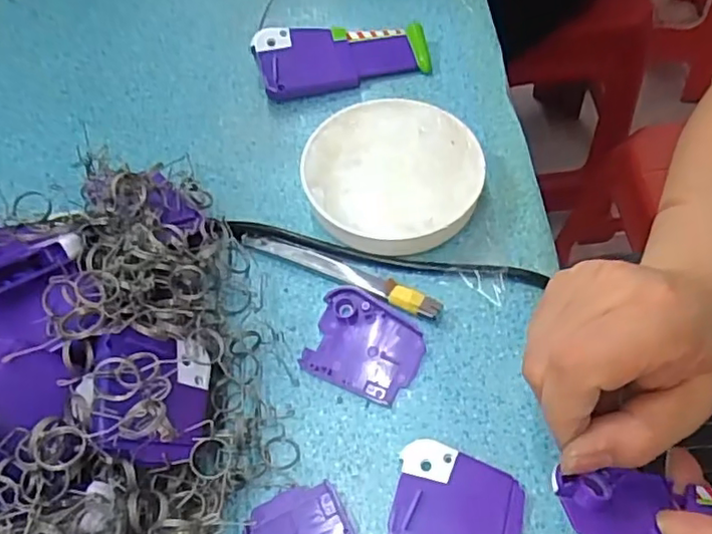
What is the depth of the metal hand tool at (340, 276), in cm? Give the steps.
Edge pixels: (245, 236), (440, 318)
Actual span across the line of sight ≈ 12.2 cm
Span in pixels = sqrt((440 - 245)^2 + (318 - 236)^2) = 212 px
Focal length ≈ 610 px
Distance from the camera = focal length * actual span / span in pixels = 610 * 12.2 / 212 = 35.1 cm
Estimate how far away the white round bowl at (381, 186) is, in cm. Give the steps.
Edge pixels: (299, 177), (485, 177)
Actual span across the line of sight ≈ 11.3 cm
Span in pixels = 485 - 299 = 186 px
Distance from the camera = focal length * actual span / span in pixels = 610 * 11.3 / 186 = 37.1 cm
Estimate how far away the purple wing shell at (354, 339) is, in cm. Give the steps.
Edge pixels: (318, 324), (419, 370)
Actual span across the line of sight ≈ 6.0 cm
Span in pixels = sqrt((419 - 318)^2 + (370 - 324)^2) = 111 px
Distance from the camera = focal length * actual span / span in pixels = 610 * 6.0 / 111 = 33.0 cm
